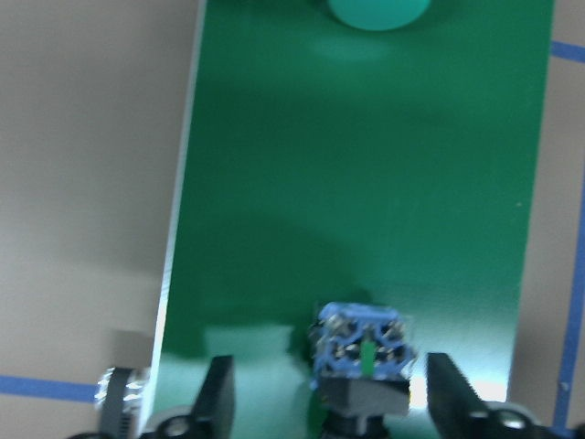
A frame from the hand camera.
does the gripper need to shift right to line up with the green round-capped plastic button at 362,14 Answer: Yes
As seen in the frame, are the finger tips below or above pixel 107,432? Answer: Above.
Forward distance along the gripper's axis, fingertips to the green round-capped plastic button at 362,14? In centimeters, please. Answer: About 2.9 centimeters.
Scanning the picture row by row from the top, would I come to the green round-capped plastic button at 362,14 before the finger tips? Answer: Yes.
